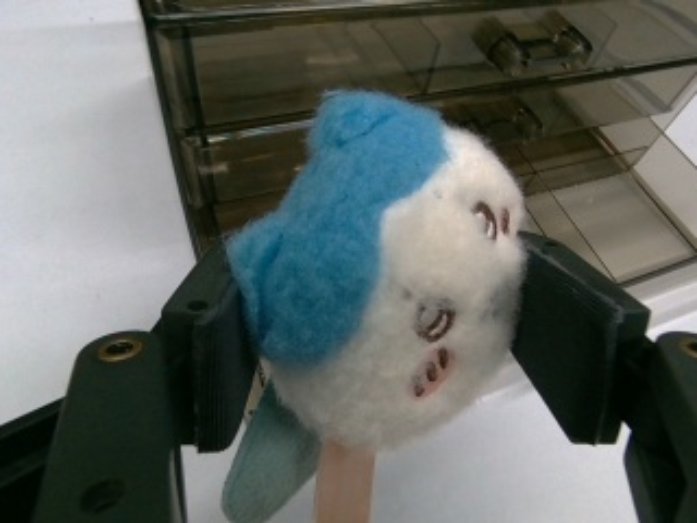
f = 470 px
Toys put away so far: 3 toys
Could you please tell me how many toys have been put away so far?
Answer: So far, 3 toys have been put away.
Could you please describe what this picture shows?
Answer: A black two-fingered gripper holds a fluffy blue-and-white plush toy with a face in front of a translucent brownish drawer unit on a white surface.
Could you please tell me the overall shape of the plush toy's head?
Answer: The plush toy's head is rounded, with small ears on top.
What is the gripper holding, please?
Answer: A blue-and-white plush toy
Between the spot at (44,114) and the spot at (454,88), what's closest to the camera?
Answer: the spot at (454,88)
